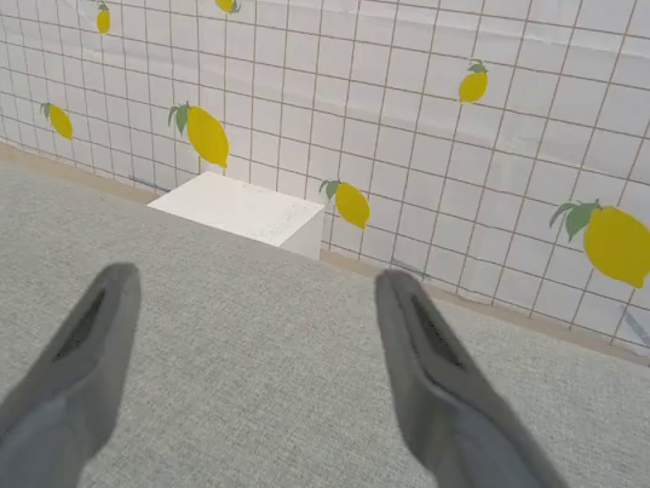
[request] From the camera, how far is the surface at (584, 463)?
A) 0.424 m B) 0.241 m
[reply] B) 0.241 m
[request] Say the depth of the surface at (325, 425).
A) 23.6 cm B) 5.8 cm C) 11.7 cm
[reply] A) 23.6 cm
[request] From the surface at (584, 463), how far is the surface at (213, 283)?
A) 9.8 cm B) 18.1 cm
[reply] B) 18.1 cm
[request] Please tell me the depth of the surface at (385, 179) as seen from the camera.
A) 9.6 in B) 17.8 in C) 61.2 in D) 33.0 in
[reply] D) 33.0 in
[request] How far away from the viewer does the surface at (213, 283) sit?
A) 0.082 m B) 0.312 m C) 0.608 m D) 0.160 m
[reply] B) 0.312 m
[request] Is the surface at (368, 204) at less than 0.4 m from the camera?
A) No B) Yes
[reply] A) No
